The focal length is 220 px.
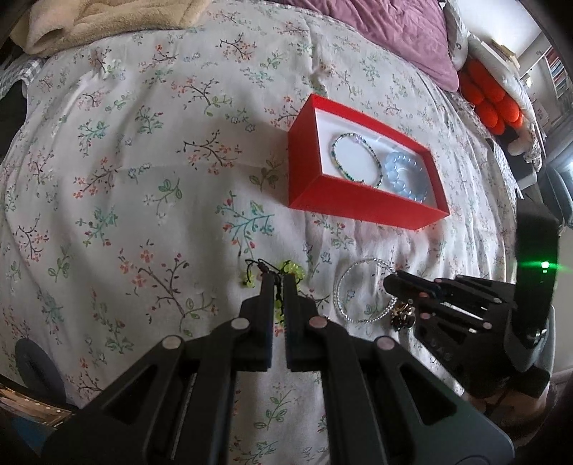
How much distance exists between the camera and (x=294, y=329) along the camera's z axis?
76mm

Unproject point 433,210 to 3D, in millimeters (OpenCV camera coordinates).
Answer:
(161, -15, 184)

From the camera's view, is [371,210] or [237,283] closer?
[237,283]

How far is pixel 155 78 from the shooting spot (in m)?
0.202

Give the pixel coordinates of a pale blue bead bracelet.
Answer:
[392,167]

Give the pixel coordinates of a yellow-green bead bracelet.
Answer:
(290, 268)

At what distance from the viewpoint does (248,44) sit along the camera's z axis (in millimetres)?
233

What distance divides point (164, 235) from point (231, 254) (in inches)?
2.16

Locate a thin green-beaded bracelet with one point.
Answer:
[332,152]

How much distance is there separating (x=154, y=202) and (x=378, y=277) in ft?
0.708

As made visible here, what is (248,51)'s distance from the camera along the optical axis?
237 mm

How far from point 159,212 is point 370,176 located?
0.187 metres

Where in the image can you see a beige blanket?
[89, 25]

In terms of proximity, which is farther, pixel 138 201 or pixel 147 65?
pixel 147 65

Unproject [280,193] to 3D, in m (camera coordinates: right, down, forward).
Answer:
(0.003, -0.028, 0.192)

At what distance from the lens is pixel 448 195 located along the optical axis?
29.4 centimetres

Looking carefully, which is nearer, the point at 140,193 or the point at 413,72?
the point at 140,193

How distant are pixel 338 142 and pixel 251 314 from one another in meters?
0.169

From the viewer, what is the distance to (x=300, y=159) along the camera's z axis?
0.178m

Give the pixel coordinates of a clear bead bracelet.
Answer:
(336, 289)

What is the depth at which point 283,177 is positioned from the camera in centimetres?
19.8

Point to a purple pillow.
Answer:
(394, 32)

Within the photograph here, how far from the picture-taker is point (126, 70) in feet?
0.655
